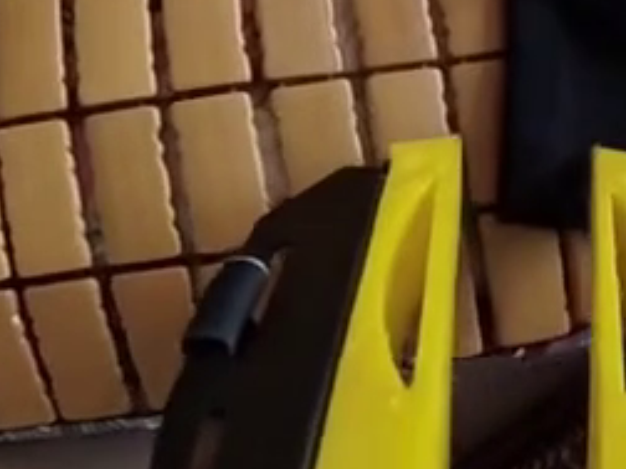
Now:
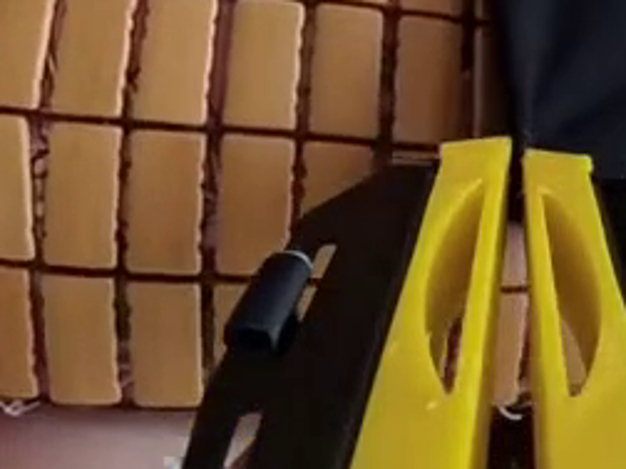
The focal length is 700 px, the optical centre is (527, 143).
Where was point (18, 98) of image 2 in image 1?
out of view
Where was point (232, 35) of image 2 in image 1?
out of view
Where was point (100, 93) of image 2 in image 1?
out of view
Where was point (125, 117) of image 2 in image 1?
out of view
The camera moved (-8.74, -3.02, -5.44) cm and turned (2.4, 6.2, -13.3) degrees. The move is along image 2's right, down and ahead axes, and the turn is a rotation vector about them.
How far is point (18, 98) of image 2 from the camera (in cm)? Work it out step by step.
Same point in image 1: out of view, so can't triangulate
Depth ~ 16.4 cm
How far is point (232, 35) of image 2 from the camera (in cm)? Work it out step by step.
Same point in image 1: out of view, so can't triangulate
Depth ~ 19.0 cm
